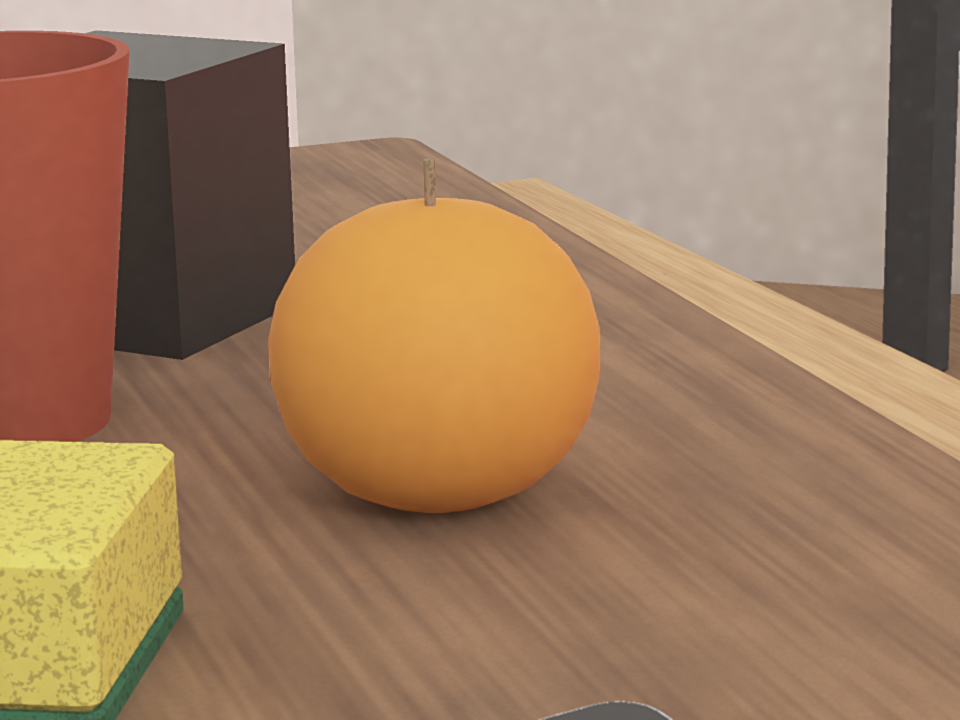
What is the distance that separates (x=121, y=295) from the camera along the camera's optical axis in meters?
0.663

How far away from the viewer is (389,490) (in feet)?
1.719

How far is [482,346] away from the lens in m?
0.508

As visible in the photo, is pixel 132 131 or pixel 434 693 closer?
pixel 434 693

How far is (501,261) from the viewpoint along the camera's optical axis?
517 mm

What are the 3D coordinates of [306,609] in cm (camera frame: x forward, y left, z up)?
(49.4, 3.5, -5.1)

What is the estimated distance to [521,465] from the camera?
1.717 feet

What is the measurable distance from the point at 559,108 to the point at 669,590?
2802 millimetres

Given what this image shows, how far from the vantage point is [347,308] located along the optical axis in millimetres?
513

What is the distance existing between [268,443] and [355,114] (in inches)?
110.47

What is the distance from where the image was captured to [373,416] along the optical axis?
0.512m

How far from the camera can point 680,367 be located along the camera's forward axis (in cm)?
64.3

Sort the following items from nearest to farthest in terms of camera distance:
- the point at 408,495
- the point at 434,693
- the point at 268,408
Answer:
the point at 434,693
the point at 408,495
the point at 268,408

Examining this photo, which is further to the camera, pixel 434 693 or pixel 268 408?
pixel 268 408

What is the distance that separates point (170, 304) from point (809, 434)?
0.587ft

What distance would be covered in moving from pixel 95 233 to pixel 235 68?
10.0cm

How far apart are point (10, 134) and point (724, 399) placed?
18.9 cm

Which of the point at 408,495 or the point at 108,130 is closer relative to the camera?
the point at 408,495

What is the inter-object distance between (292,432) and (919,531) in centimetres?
13.8

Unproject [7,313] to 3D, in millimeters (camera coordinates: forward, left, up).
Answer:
(573, 111, 11)

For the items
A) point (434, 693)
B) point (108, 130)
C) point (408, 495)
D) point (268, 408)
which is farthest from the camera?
point (268, 408)

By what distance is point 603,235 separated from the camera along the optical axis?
0.779m

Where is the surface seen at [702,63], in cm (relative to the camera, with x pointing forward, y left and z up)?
(319.2, -29.1, 38.8)
